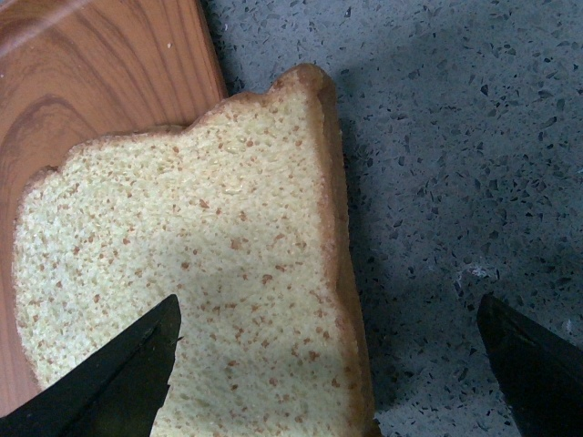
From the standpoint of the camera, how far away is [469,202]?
11.3 centimetres

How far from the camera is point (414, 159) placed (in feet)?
0.385

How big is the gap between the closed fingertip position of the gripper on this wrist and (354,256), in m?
0.030

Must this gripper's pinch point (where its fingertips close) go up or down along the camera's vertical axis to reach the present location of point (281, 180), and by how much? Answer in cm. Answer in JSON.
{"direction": "up", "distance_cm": 3.3}

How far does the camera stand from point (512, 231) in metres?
0.110

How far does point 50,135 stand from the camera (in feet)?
0.511

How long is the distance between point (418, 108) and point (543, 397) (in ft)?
0.279

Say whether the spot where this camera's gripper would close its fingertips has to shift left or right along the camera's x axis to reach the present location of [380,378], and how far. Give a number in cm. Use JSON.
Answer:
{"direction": "right", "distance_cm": 2.2}

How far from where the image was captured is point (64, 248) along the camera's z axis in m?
0.131

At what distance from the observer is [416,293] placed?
11.8cm

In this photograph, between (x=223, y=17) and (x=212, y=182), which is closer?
(x=212, y=182)

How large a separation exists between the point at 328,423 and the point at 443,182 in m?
0.079

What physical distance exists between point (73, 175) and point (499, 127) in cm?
14.2

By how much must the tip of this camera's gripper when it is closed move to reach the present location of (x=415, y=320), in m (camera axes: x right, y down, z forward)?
(0.033, 0.009, 0.018)

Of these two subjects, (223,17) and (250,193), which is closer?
(250,193)

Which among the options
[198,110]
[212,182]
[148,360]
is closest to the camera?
[148,360]

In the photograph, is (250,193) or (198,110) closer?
(250,193)

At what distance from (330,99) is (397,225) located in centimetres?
4.8

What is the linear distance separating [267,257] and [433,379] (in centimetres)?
6.9

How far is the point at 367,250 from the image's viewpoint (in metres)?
0.123

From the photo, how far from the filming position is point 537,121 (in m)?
0.107

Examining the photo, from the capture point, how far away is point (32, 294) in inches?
5.50

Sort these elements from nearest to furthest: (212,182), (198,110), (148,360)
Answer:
(148,360) < (212,182) < (198,110)

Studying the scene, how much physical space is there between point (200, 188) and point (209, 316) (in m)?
0.038

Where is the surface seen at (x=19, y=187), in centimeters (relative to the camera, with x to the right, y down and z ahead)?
(-12.3, -1.6, 16.2)

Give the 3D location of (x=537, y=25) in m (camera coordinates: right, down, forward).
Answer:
(0.073, -0.058, 0.106)

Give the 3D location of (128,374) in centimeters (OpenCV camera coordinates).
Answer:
(-3.3, 3.1, 7.4)
